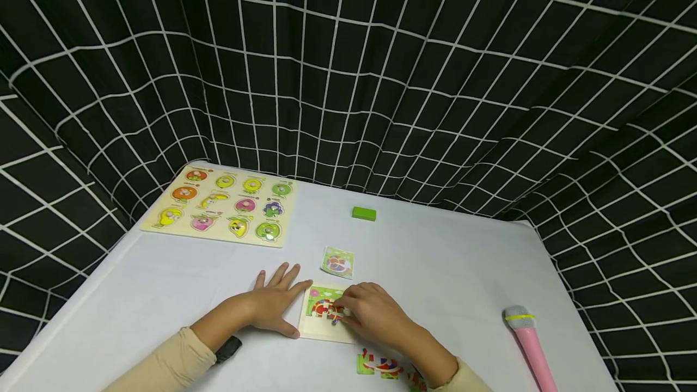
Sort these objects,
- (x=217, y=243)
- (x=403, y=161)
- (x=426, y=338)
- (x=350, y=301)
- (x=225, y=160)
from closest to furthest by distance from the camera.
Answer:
(x=426, y=338)
(x=350, y=301)
(x=217, y=243)
(x=403, y=161)
(x=225, y=160)

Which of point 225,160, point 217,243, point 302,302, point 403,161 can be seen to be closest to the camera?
point 302,302

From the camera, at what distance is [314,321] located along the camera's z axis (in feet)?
1.552

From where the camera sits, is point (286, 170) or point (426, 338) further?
point (286, 170)

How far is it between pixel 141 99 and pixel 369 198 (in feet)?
1.831

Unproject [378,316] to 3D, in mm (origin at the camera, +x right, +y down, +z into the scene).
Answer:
(54, 206, 398)

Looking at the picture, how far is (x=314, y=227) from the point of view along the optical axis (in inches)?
24.26

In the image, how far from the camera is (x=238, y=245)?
21.45 inches

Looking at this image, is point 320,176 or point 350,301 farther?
point 320,176

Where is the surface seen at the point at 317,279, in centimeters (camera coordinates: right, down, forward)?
(-5.2, 18.9, 52.9)

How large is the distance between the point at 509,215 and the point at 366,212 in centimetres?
48.5

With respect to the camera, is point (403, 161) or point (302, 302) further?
point (403, 161)

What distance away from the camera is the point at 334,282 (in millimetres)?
533

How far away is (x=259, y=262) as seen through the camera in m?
0.532

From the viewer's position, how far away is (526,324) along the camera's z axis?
50.8 centimetres

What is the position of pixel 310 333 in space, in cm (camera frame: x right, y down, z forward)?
(-5.8, 27.1, 45.9)

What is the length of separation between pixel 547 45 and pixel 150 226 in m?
0.811

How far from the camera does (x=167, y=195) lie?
23.67 inches

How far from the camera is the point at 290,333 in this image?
43.5 cm

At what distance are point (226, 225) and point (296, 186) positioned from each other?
0.209 metres

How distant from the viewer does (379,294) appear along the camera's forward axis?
44.2cm

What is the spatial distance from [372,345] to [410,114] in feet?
1.599

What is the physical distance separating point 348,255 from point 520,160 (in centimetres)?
47.1
